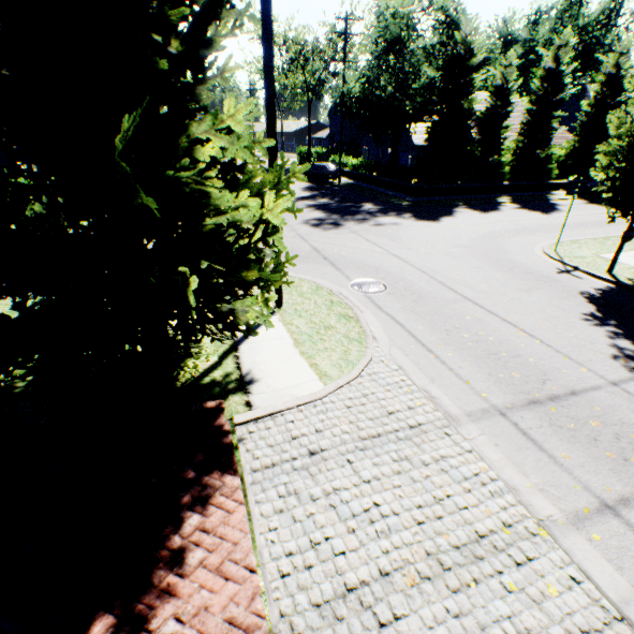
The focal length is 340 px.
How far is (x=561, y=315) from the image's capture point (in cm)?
910

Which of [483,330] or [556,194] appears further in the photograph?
[556,194]

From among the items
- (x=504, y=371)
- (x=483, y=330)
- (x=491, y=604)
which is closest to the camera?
(x=491, y=604)

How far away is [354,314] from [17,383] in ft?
22.6

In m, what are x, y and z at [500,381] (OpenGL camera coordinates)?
(3.53, -1.24, -6.58)

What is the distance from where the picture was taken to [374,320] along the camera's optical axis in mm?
8726

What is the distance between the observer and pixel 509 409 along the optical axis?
589 centimetres

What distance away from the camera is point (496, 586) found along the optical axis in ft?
11.4

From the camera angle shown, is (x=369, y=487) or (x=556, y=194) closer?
(x=369, y=487)

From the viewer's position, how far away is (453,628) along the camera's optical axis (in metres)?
3.17

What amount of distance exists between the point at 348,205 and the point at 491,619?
22278 millimetres

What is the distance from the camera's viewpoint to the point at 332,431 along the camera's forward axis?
5.34 m

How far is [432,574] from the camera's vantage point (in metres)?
3.57

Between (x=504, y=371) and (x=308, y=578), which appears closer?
(x=308, y=578)

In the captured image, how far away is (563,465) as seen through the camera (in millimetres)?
4878

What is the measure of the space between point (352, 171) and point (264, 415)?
34.7 metres

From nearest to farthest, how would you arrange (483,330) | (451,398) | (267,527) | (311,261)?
(267,527) < (451,398) < (483,330) < (311,261)

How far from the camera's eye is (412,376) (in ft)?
21.9

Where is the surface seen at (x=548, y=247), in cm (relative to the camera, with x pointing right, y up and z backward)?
(969, 290, -1448)

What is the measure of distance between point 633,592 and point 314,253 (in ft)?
39.0

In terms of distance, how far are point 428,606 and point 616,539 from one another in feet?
8.21

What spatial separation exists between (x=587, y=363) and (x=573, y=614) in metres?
5.36

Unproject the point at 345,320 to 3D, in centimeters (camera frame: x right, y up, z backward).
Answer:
(72, -9, -853)
